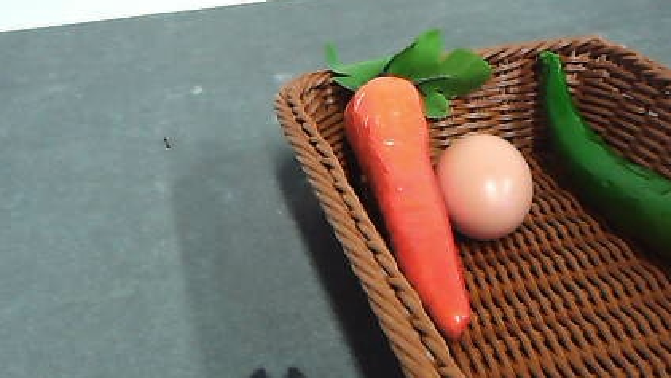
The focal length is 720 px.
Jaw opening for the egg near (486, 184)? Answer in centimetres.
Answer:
approximately 4.1 cm
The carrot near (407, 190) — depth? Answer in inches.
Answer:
approximately 12.6 in
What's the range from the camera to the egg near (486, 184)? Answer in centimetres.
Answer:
approximately 32.3 cm
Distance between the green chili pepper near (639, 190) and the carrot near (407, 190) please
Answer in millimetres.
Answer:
approximately 105 mm
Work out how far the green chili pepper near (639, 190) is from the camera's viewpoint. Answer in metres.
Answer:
approximately 0.326 m
